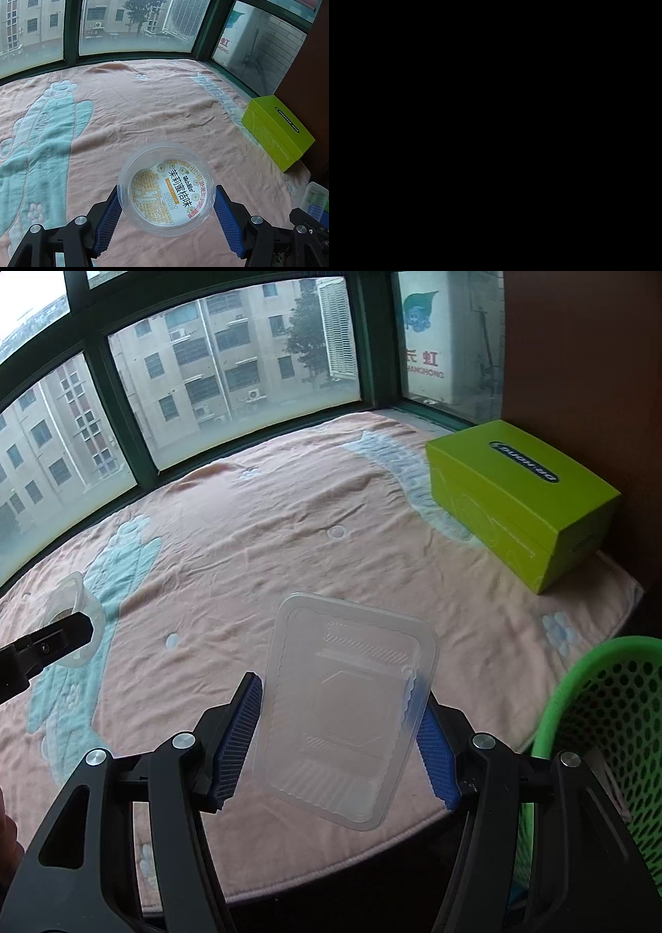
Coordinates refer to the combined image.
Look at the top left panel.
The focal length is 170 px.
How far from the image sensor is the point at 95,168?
0.261m

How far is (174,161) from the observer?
0.127m

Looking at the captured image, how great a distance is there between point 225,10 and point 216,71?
0.338 m

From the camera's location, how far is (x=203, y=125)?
412mm

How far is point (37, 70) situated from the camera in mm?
425

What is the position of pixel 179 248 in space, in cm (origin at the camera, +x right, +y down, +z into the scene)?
(2.1, 16.5, 19.7)

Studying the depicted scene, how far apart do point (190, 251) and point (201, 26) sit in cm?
87.8

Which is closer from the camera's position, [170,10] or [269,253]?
[269,253]

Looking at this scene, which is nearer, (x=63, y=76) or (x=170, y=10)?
(x=63, y=76)

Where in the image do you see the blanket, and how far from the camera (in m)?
[141, 113], 0.386 m

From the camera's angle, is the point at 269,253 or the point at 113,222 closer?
the point at 269,253

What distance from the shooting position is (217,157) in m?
0.343

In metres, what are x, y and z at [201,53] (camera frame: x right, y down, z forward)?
(0.189, -0.415, 0.778)

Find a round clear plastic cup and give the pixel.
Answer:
[166,189]

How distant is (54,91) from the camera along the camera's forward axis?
380 mm

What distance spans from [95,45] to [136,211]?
62.1cm

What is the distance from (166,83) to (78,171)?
37.5 centimetres

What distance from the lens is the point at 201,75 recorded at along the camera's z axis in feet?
2.104

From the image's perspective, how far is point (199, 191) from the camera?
0.113 metres
